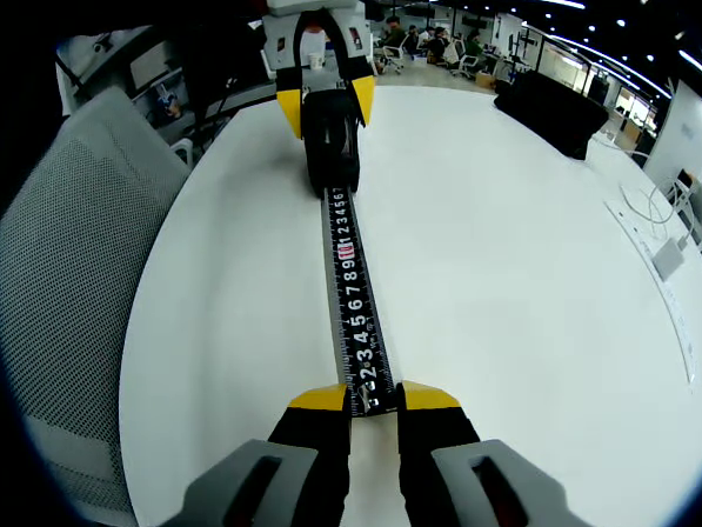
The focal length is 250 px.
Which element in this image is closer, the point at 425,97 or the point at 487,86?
the point at 425,97

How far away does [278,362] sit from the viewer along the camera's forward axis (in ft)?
0.440

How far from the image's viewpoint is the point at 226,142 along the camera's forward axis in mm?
333

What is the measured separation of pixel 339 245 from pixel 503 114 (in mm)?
474

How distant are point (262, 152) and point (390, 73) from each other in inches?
169.75

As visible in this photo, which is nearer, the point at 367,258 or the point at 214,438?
the point at 214,438

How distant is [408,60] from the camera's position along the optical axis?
3.737m

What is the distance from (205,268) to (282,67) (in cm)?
18.1

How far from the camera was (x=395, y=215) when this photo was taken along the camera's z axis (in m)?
0.197

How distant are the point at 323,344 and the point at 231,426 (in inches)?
3.09

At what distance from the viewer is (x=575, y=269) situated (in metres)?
0.153

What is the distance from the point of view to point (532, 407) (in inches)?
3.97

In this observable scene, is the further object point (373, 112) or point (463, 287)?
point (373, 112)

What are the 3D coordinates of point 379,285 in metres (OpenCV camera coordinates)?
(0.018, 0.014, 0.160)

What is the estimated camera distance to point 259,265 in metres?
0.177

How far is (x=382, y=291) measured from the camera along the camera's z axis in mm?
158

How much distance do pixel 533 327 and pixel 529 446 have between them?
0.080m

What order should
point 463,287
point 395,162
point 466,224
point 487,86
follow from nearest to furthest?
point 463,287 < point 466,224 < point 395,162 < point 487,86

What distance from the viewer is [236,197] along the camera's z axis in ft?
0.766

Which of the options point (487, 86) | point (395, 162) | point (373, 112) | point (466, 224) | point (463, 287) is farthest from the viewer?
point (487, 86)

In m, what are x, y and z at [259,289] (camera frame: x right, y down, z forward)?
(-0.064, 0.018, 0.165)

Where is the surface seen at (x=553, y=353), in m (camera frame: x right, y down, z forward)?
(0.134, 0.060, 0.118)

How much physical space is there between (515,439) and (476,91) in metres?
4.295
